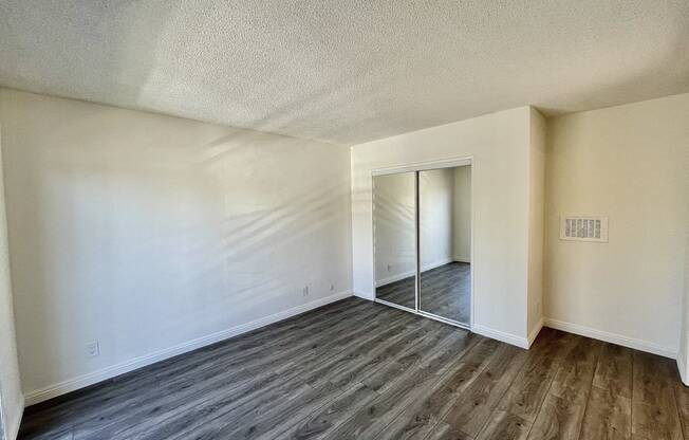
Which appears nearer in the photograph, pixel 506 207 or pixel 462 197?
pixel 506 207

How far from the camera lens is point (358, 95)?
8.05 ft

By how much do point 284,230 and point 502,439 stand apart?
9.57 feet

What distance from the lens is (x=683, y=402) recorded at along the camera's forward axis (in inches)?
80.2

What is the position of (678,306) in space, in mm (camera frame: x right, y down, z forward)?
(3066, 789, 2578)

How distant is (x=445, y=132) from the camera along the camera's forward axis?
132 inches

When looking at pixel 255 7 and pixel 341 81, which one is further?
pixel 341 81

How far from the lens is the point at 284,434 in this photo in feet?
6.12

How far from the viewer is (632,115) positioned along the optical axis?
8.96 feet

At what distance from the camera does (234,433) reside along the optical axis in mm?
1883

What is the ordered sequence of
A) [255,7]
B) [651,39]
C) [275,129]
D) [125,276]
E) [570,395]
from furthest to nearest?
[275,129] > [125,276] > [570,395] > [651,39] > [255,7]

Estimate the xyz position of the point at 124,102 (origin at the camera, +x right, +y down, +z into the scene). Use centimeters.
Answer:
(-190, -102, 242)

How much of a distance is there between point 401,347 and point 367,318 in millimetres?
797

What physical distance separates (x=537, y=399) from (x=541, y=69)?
2430 millimetres

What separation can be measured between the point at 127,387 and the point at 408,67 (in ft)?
11.1

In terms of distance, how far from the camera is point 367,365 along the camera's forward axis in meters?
2.63

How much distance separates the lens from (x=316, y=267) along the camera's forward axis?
4086mm

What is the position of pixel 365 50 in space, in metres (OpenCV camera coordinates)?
(0.13, -1.05, 1.74)

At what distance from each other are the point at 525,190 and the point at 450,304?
176 centimetres

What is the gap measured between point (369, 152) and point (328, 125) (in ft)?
3.61

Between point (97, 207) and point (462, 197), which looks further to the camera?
point (462, 197)

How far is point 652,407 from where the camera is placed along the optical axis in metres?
2.00

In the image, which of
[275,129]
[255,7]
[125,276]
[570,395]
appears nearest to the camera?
[255,7]
